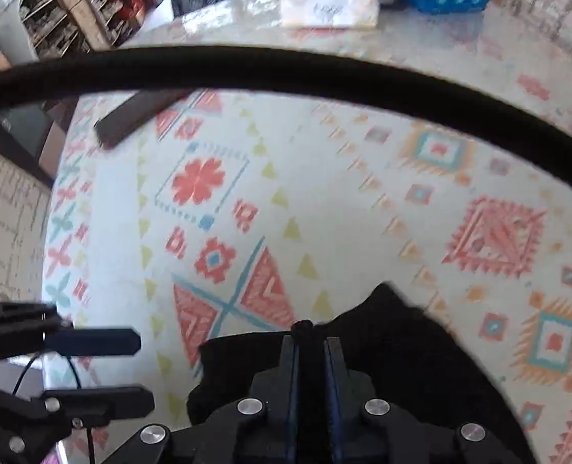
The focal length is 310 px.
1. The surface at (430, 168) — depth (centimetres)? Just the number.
23.7
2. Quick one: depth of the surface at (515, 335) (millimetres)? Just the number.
161
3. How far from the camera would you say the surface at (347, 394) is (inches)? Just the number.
3.0
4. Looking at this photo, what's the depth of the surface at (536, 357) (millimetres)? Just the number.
150
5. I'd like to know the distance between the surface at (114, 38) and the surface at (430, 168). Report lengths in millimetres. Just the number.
3255
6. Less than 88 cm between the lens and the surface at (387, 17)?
yes
